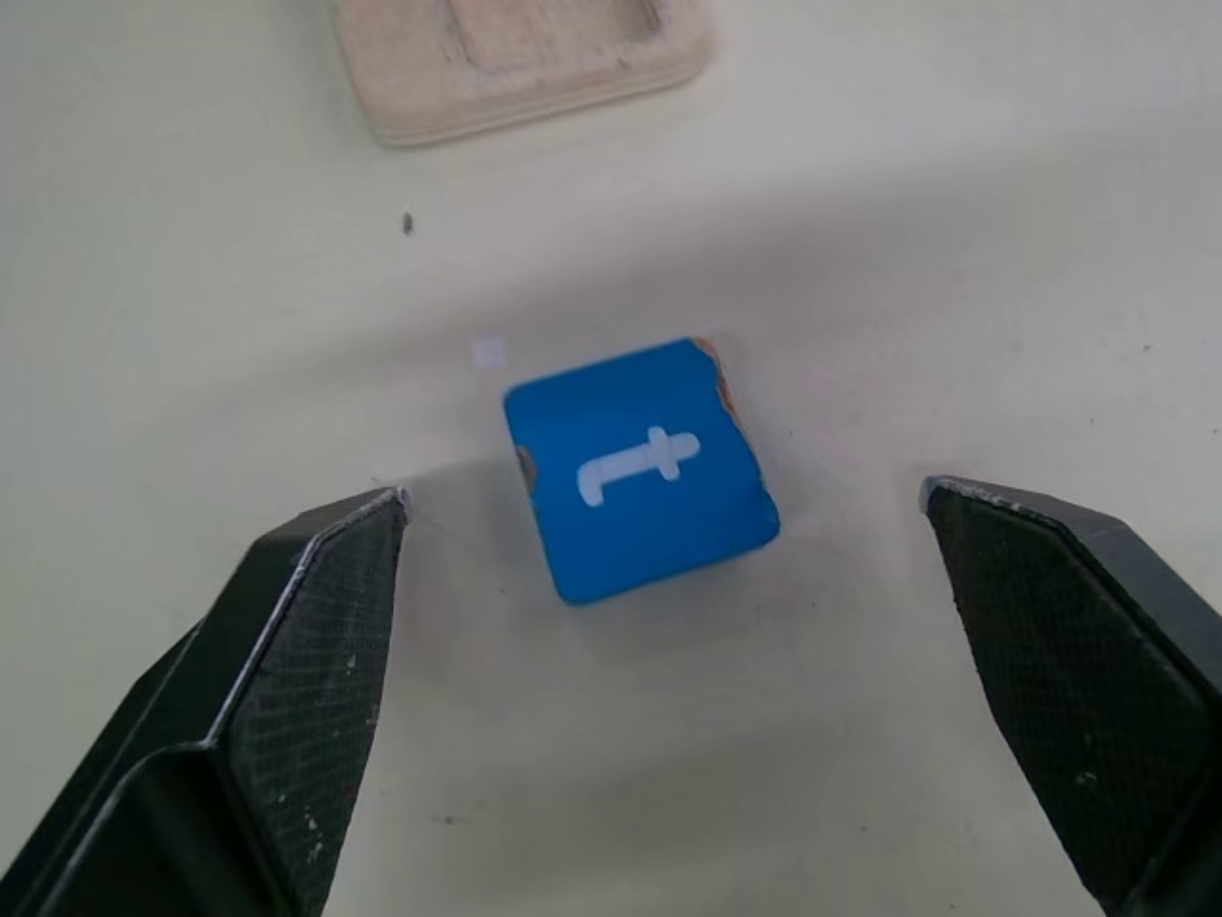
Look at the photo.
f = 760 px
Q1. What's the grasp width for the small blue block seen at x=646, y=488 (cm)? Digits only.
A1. 3.0

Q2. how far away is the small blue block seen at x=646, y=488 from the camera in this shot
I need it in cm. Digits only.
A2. 10.1

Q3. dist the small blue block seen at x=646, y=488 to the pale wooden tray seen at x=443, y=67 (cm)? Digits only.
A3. 8.0

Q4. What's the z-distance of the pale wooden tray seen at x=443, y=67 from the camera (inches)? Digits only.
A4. 4.9

